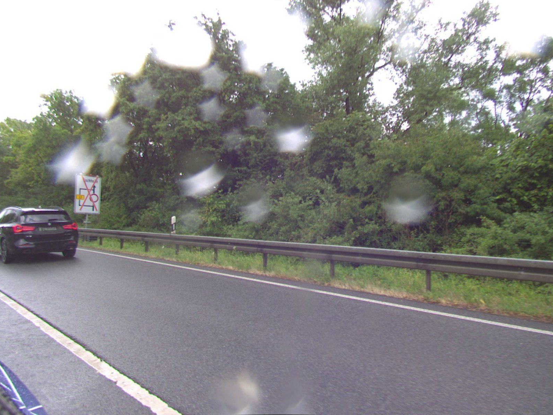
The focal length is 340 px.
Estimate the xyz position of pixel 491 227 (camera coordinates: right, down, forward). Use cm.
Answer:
(499, 45, 793)

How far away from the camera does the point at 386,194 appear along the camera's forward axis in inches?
360

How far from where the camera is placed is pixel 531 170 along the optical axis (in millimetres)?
7682

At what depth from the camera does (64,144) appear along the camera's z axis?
88.6 feet

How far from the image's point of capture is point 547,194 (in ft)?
24.5

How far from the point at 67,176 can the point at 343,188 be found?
24518mm

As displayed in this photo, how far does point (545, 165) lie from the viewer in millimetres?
7515

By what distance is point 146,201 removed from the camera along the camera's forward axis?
1991 centimetres

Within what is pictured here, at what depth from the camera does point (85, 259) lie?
10469 millimetres

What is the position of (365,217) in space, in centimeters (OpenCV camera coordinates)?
(204, 21, 784)

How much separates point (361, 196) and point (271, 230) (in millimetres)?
3180

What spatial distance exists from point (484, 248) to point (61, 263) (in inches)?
431

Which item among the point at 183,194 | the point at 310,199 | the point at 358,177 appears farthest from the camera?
the point at 183,194

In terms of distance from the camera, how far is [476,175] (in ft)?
26.3

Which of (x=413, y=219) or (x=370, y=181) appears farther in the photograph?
(x=370, y=181)

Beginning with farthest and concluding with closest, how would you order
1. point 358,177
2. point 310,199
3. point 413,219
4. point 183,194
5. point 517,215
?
point 183,194 > point 310,199 > point 358,177 > point 413,219 > point 517,215

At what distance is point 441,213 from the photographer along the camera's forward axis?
9.14 m

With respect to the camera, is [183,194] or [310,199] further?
[183,194]

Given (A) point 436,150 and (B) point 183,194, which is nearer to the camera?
(A) point 436,150

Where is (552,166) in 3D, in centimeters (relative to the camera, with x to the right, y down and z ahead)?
(605, -87, 749)

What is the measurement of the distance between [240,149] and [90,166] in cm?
2016

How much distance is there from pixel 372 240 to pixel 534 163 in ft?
12.9

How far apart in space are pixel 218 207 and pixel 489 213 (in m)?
8.96
